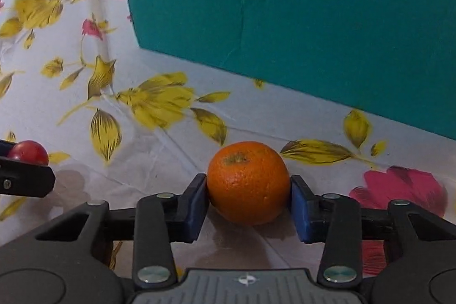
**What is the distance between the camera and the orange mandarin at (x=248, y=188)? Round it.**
4 inches.

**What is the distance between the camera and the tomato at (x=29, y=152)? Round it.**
6 inches.

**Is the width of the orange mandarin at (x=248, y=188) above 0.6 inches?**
Yep.

